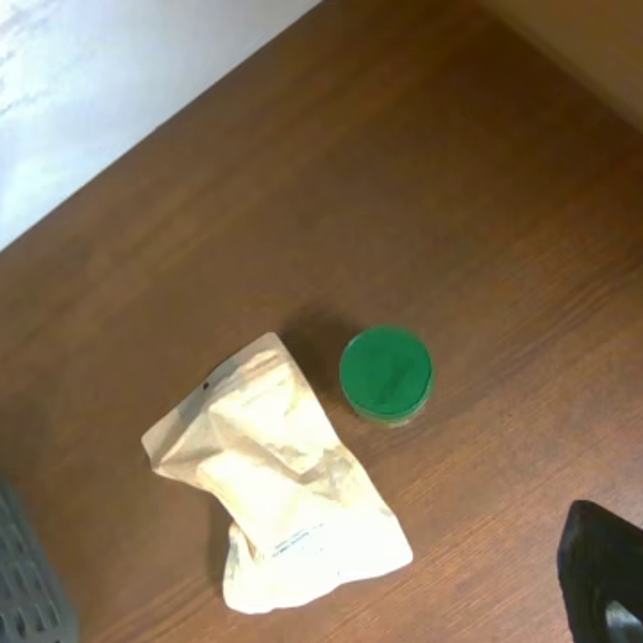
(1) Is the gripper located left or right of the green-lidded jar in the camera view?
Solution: Left.
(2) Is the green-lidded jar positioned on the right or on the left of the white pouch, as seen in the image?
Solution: Right.
